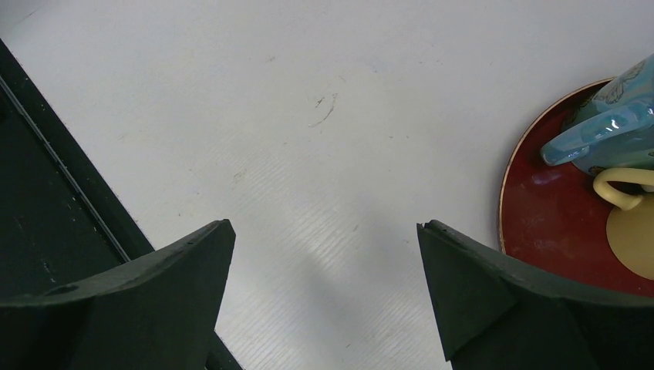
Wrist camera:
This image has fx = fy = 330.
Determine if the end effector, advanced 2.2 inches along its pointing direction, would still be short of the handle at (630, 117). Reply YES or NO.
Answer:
YES
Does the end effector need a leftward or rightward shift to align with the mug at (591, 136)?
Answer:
Easy: right.
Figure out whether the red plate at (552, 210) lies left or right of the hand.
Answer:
Easy: right.
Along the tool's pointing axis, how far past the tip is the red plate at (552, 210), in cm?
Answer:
10.3 centimetres or so.
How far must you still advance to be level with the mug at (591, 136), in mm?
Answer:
Approx. 106 millimetres.
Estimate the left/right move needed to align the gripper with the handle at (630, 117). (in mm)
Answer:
About 215 millimetres to the right, I think.
